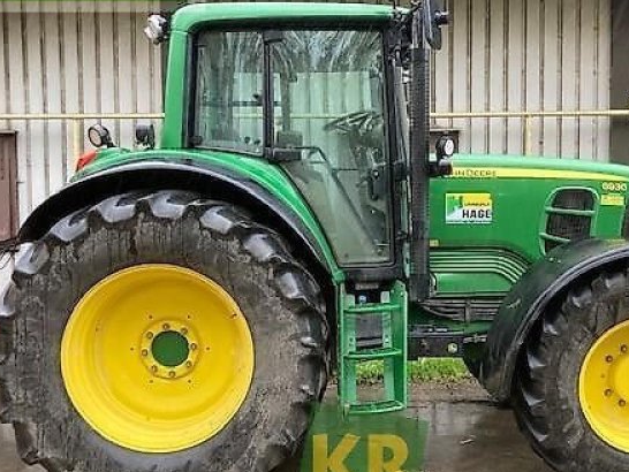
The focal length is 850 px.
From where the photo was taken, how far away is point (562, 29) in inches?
292

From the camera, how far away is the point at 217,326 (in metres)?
3.95

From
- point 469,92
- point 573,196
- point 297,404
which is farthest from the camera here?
point 469,92

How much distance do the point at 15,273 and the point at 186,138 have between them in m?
1.00

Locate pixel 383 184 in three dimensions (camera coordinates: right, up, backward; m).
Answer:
(0.34, 0.25, -4.15)

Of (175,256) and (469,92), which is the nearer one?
(175,256)

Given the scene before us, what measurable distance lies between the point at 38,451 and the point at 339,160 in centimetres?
192

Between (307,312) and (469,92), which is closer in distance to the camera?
(307,312)

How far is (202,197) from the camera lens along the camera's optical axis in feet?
12.8

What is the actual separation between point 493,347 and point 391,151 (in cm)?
108

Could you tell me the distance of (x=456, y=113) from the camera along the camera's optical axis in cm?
742

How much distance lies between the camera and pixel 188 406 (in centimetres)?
396

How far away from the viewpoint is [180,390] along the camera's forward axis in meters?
3.98

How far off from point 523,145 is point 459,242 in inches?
125

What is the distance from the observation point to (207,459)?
12.4ft

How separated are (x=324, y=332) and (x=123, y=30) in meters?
4.77

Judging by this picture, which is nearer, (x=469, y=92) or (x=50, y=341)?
(x=50, y=341)

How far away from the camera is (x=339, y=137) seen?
4.15m

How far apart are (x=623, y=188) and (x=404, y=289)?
4.69 ft

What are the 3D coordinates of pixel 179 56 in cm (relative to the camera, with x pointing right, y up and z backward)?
(-65, 86, -410)

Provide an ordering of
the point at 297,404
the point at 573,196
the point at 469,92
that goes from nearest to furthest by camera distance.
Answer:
the point at 297,404
the point at 573,196
the point at 469,92

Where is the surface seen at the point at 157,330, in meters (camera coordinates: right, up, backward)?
(-0.73, -0.44, -3.98)

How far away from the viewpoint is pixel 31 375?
382 cm
